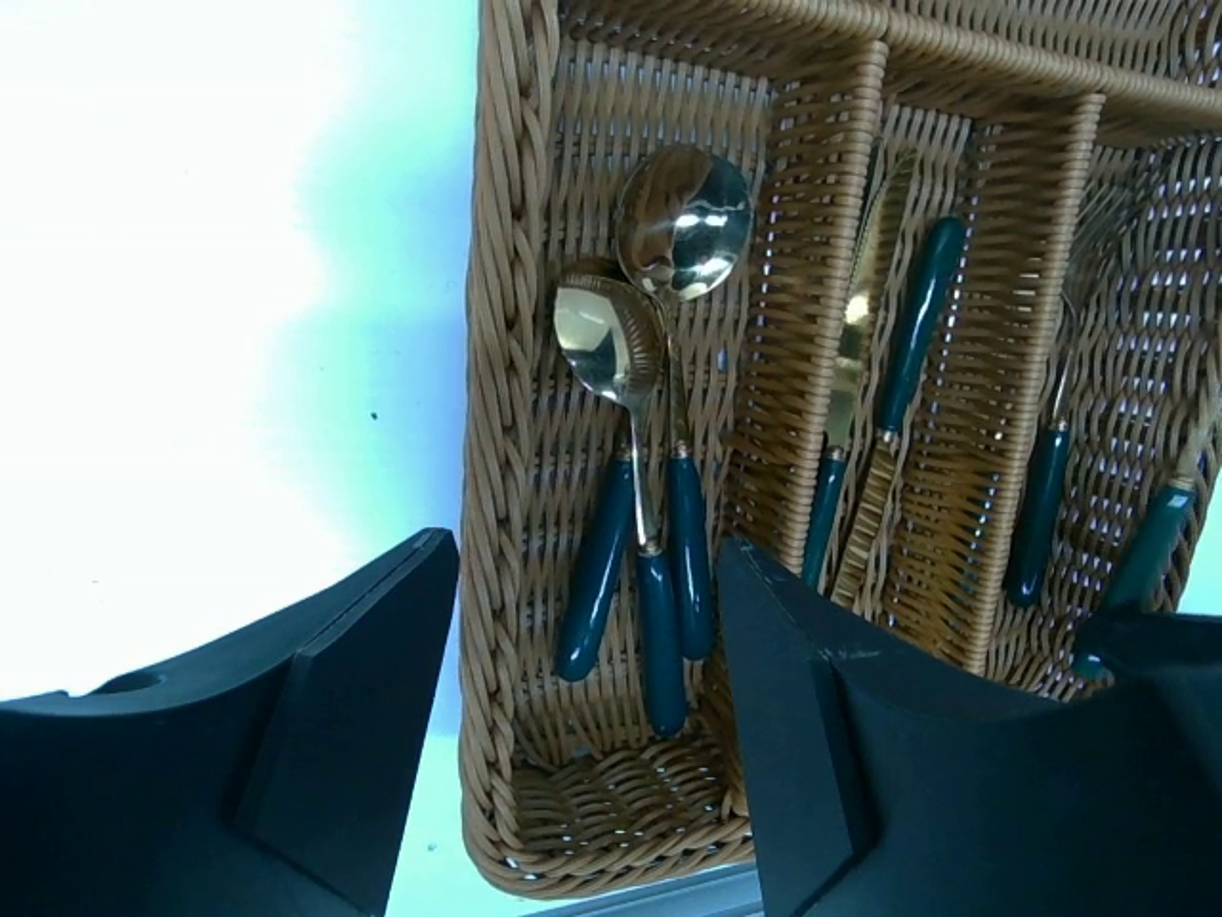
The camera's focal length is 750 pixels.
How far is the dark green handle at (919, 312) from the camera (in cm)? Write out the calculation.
Actual span ≈ 8.1 cm
Edges: (880, 428), (952, 218)
Apparent span = √((952 - 880)² + (428 - 218)²) = 222 px
Depth = focal length × actual span / apparent span = 750 × 8.1 / 222 = 27.4 cm
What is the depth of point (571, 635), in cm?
26.6
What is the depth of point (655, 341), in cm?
25.1
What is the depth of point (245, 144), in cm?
20.6
